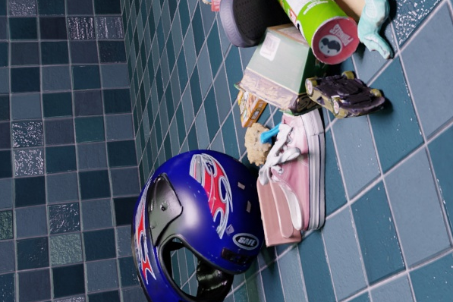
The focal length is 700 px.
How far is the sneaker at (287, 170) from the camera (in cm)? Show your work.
Edge pixels: (295, 115), (297, 230)
Real span across the line of sight ≈ 18.7 cm
Apparent span = √((297 − 295)² + (230 − 115)²) = 115 px
Distance from the camera = focal length × real span / apparent span = 700 × 18.7 / 115 = 113.8 cm
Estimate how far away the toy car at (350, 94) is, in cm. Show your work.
Edge pixels: (314, 102), (380, 90)
Real span across the line of sight ≈ 9.2 cm
Apparent span = √((380 − 314)² + (102 − 90)²) = 67 px
Distance from the camera = focal length × real span / apparent span = 700 × 9.2 / 67 = 96.1 cm
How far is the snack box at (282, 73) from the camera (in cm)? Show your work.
Edge pixels: (296, 28), (258, 97)
Real span across the line of sight ≈ 12.0 cm
Apparent span = √((296 − 258)² + (97 − 28)²) = 79 px
Distance from the camera = focal length × real span / apparent span = 700 × 12.0 / 79 = 106.3 cm
